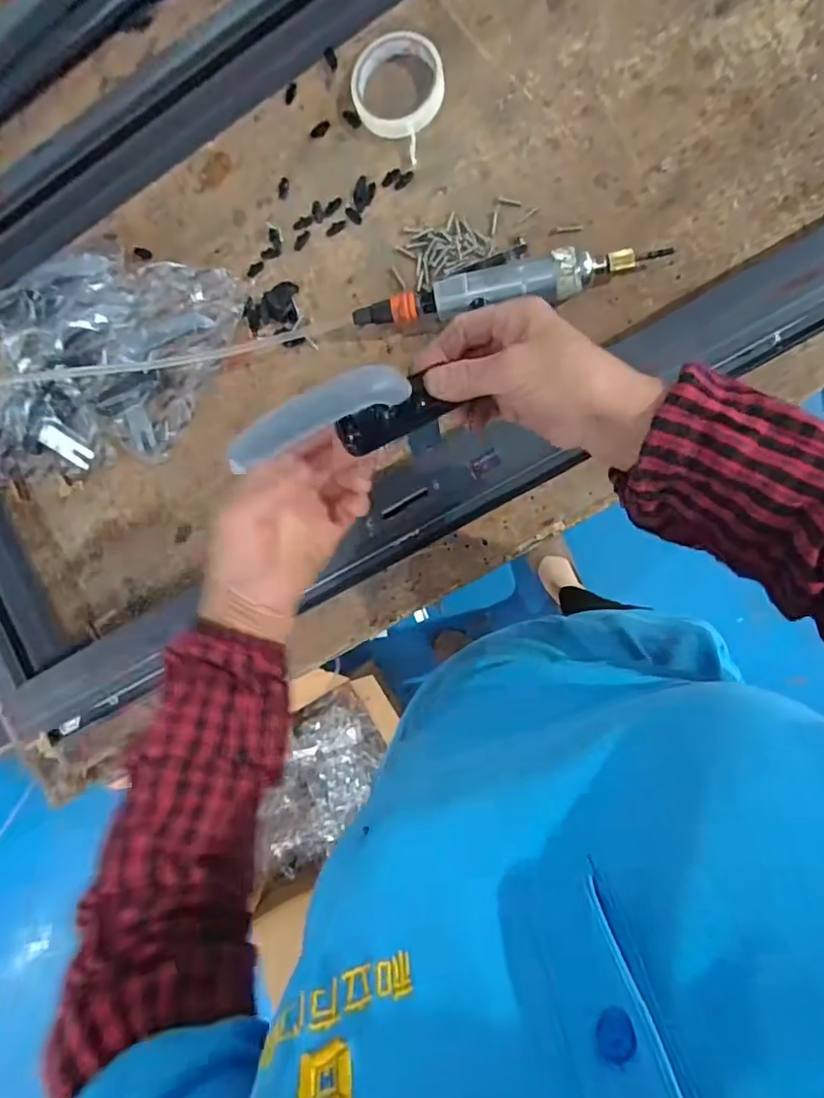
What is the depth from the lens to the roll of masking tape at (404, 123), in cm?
55.0
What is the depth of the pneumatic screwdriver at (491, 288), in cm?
52.5
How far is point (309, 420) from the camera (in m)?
0.318
